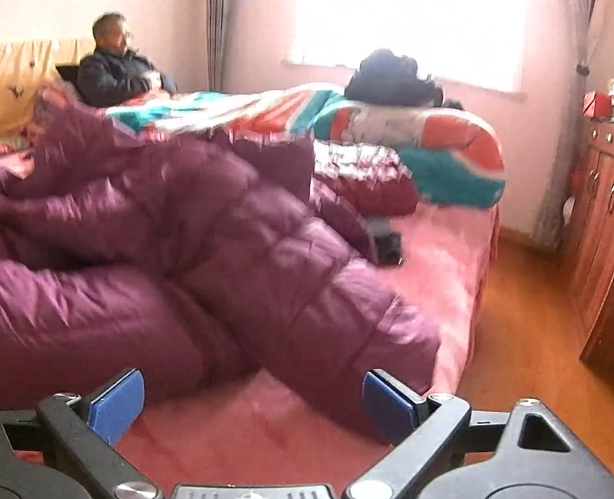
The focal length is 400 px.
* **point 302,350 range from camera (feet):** 1.0
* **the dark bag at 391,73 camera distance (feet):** 3.1
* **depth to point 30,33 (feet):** 4.7
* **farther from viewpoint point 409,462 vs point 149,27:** point 149,27
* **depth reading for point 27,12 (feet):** 4.5
